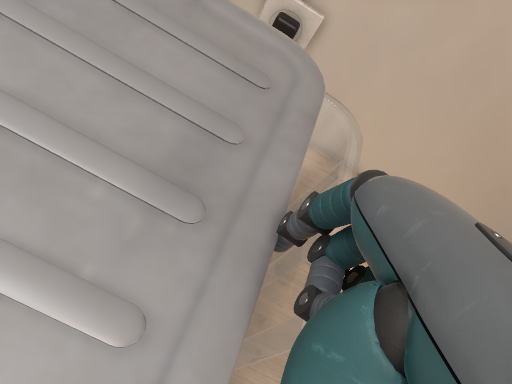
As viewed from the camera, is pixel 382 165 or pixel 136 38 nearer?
pixel 136 38

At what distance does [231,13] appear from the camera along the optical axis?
307mm

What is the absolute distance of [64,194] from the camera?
0.576 ft

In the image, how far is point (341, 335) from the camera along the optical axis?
9.4 cm

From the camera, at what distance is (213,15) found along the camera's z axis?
303 millimetres

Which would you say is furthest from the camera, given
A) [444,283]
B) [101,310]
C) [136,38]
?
[136,38]

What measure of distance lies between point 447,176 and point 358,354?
26.54 inches

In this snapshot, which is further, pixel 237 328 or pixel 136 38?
pixel 136 38

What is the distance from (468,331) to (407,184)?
0.188 ft

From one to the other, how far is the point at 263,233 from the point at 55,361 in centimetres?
10.7

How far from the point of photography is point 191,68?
0.847 feet

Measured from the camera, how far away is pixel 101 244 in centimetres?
17.0

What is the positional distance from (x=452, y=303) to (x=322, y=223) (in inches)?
3.66

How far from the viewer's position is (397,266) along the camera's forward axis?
0.318 feet

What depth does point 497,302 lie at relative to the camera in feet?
0.247

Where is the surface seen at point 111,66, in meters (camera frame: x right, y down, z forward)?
(-0.084, -0.073, 0.226)

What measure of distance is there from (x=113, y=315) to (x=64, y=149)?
8.4 cm

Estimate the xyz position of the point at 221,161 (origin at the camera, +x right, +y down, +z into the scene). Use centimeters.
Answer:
(-2.0, -1.8, 22.5)

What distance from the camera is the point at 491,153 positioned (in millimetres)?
626

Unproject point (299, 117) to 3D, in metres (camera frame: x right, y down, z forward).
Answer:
(0.030, -0.052, 0.271)

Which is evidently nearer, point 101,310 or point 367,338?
point 367,338

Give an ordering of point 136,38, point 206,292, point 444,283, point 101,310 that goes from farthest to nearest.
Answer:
point 136,38
point 206,292
point 101,310
point 444,283

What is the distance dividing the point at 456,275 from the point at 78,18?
0.829ft
